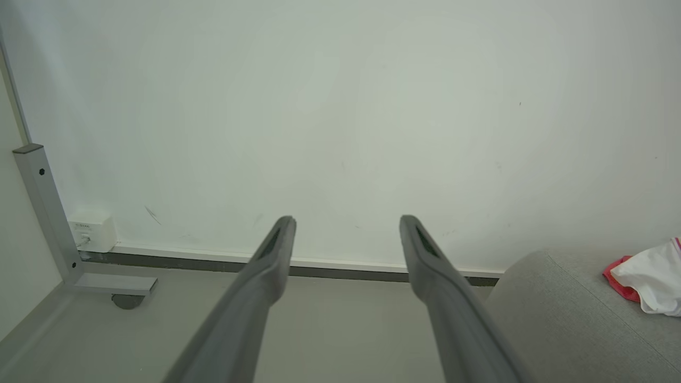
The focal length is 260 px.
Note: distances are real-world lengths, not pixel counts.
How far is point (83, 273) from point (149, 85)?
455 millimetres

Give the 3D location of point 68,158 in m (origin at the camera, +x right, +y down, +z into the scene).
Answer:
(-0.640, -0.106, 0.570)

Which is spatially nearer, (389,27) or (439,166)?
(389,27)

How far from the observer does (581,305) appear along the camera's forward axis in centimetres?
44.6

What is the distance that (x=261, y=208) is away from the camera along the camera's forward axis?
685 mm

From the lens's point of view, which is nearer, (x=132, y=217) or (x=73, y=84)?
(x=73, y=84)

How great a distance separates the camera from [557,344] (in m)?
0.46

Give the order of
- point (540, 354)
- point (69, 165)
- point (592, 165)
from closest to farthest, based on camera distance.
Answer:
point (540, 354) → point (69, 165) → point (592, 165)

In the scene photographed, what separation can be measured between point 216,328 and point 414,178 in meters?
0.68

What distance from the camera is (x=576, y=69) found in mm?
597

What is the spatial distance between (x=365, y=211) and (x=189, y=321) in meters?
0.52

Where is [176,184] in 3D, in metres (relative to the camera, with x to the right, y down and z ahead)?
(-0.408, -0.047, 0.629)

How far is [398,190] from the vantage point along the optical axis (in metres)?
0.70

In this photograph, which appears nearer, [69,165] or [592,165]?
[69,165]

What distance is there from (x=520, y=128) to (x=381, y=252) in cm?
50.7

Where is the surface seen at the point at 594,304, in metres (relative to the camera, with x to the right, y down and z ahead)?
(0.445, 0.177, 0.433)

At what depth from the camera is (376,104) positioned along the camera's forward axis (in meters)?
0.59

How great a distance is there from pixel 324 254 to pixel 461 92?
55.9 centimetres

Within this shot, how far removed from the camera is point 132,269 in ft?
2.27

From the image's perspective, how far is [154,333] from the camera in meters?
0.56

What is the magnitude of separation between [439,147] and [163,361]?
79.2 cm

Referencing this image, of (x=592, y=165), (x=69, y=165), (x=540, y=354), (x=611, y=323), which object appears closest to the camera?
(x=611, y=323)

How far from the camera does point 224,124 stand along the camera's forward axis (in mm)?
576
